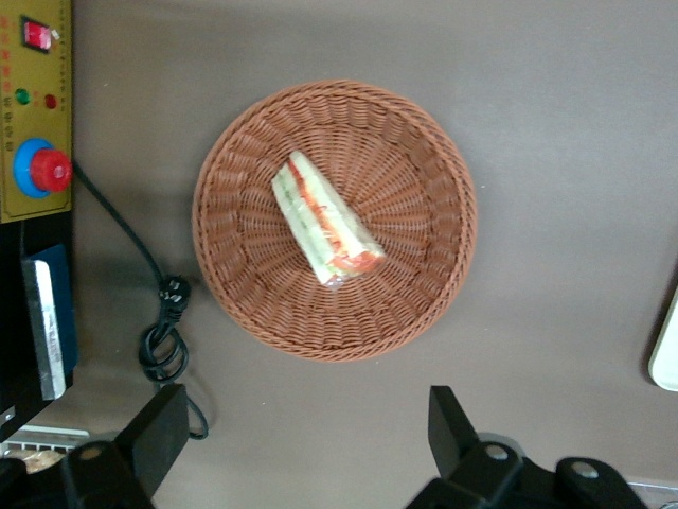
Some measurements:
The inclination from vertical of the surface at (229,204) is 31 degrees.
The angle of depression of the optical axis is 77 degrees.
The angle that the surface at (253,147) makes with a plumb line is 28 degrees.
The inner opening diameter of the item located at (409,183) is 27.6 centimetres.
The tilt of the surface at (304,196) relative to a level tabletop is 46 degrees.
